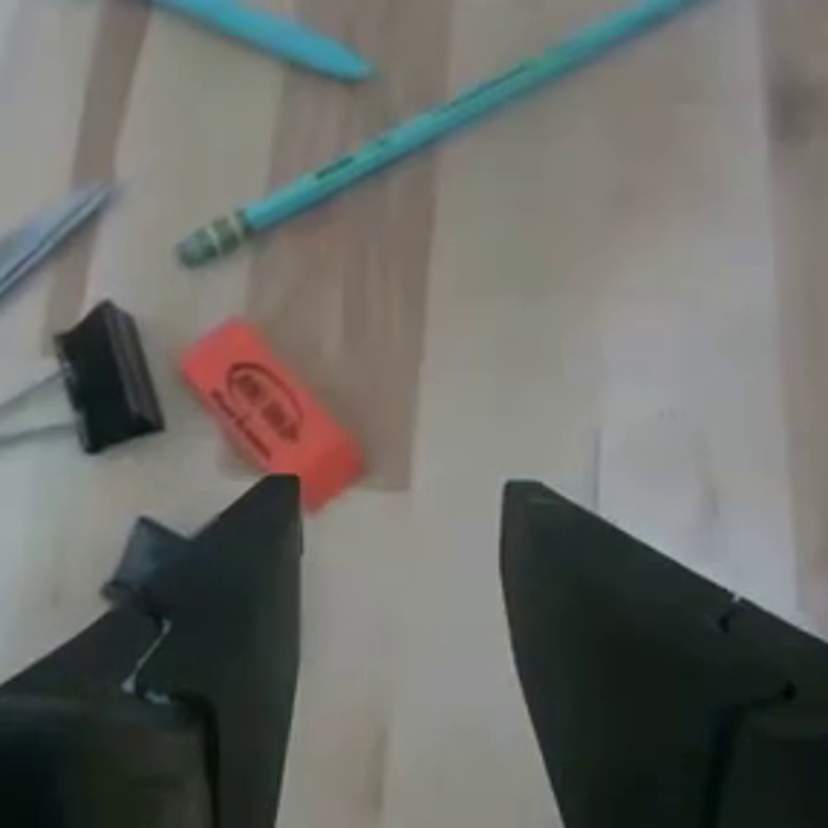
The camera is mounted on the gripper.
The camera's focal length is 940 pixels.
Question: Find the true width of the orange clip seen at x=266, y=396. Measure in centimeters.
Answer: 2.1cm

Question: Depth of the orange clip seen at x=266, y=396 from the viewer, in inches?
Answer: 8.9in

